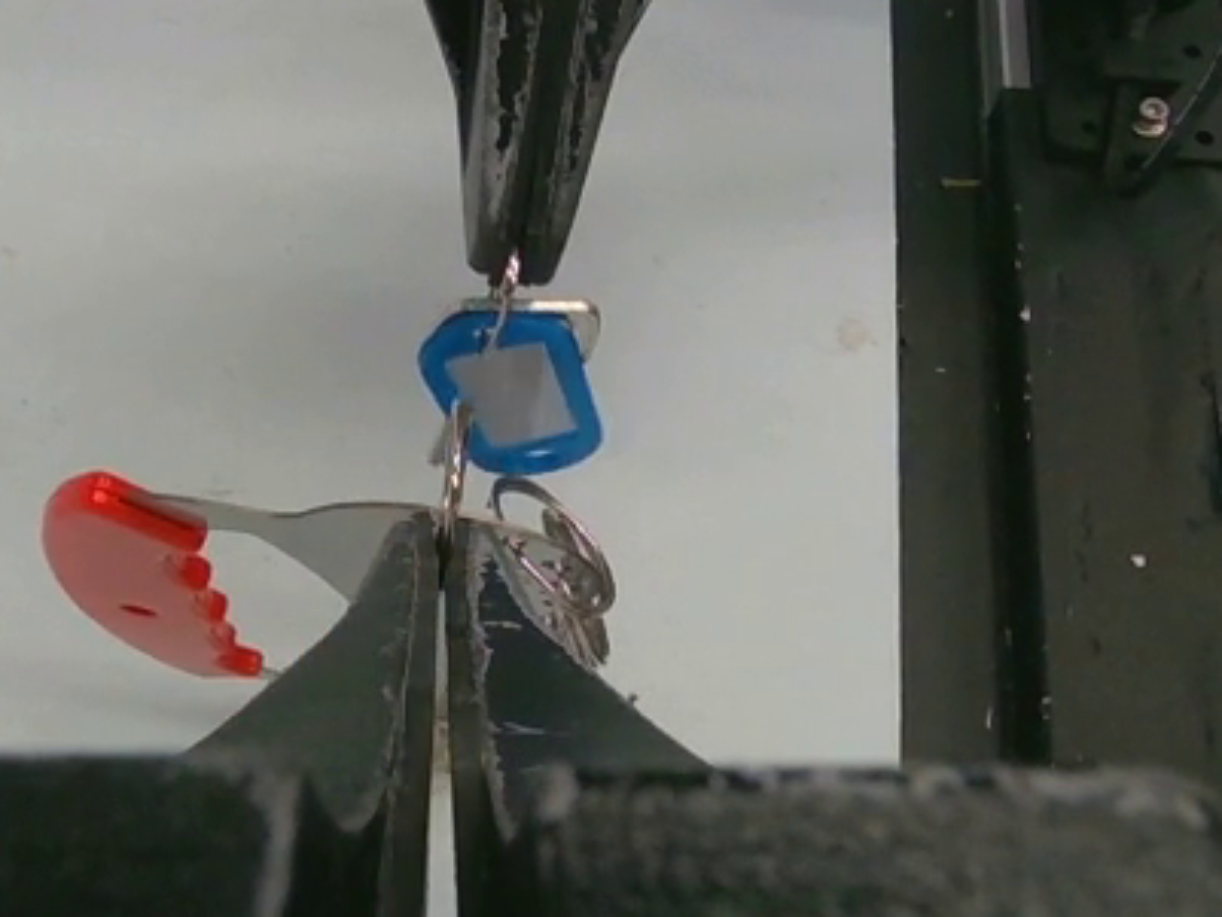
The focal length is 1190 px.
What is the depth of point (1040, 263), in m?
0.42
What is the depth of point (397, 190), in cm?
45.0
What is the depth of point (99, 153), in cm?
46.4
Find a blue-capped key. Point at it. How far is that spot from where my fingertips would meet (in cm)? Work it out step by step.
Where the fingertips would meet: at (440, 550), depth: about 14.9 cm
Blue-capped key: at (522, 385), depth: about 16.1 cm
Ahead = object depth - fingertip depth = 16.1 - 14.9 = 1.2 cm
Right of the fingertips: about 1.1 cm
Down from the fingertips: about -2.1 cm
Total distance = sqrt(ahead^2 + right^2 + down^2) = sqrt(1.2^2 + 1.1^2 + (-2.1)^2) = 2.7 cm
